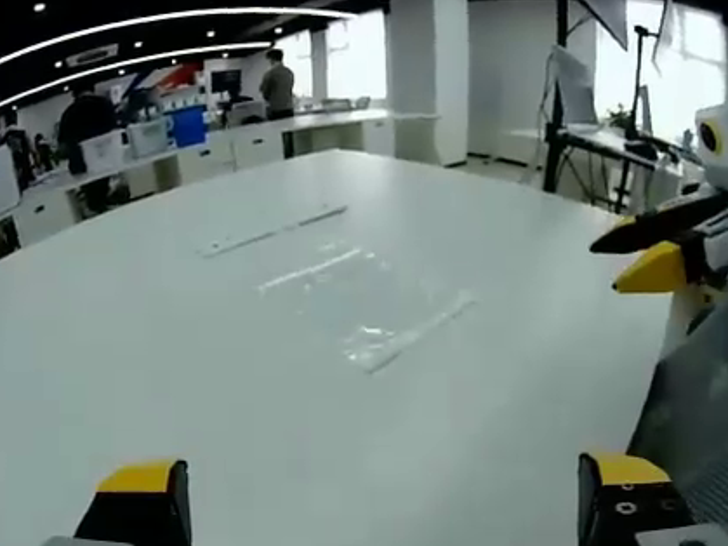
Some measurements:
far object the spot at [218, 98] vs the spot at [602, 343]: The spot at [218, 98].
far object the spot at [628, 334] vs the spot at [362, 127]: The spot at [362, 127].
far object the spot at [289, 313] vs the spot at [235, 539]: The spot at [289, 313].
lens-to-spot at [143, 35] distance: 4066 mm.
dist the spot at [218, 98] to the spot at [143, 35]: 1919 mm.
